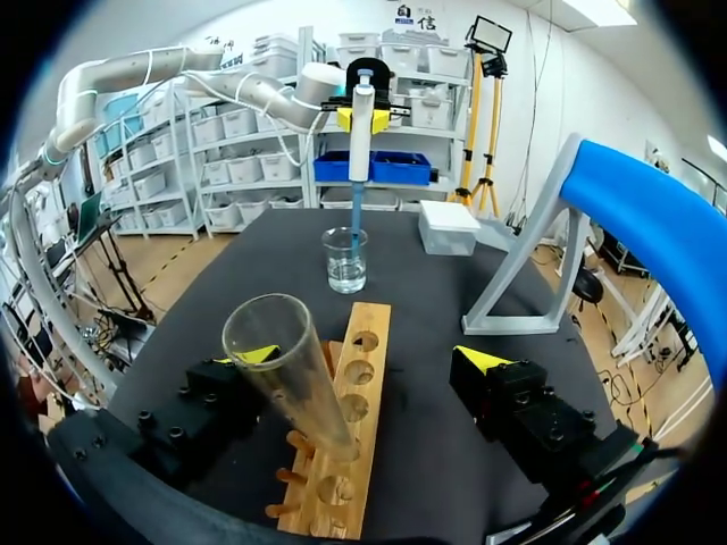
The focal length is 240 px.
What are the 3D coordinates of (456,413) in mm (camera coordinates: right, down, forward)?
(92, 155, 202)

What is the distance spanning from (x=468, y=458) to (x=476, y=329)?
169 mm

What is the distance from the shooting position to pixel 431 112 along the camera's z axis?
135.7 centimetres

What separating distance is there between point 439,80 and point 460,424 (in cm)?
179.0

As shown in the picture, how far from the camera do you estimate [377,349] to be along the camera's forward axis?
18.0cm

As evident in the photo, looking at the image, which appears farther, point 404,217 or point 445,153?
point 445,153

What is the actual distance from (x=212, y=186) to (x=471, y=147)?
2.219 meters

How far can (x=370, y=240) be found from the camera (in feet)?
1.643

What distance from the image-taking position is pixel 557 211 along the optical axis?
0.603 ft

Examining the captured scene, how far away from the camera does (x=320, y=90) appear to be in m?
0.392

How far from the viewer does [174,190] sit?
6.514 feet

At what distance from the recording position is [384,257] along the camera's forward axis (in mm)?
447

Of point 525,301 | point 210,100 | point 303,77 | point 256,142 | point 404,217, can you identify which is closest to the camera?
point 525,301

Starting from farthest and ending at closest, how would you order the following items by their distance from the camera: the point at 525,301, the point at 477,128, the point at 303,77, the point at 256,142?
the point at 256,142 > the point at 477,128 > the point at 303,77 > the point at 525,301

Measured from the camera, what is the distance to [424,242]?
0.475 m

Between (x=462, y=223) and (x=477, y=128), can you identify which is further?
(x=477, y=128)

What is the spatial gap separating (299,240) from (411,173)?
4.332 ft

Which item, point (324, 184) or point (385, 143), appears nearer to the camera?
point (324, 184)

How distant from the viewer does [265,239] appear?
50.8cm

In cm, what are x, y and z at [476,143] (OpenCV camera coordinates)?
(100.0, -111.8, 184.3)

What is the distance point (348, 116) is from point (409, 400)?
1.074 ft

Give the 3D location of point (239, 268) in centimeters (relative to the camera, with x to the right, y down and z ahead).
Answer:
(-24.7, 0.7, 41.3)

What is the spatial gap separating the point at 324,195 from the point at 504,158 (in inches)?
70.02
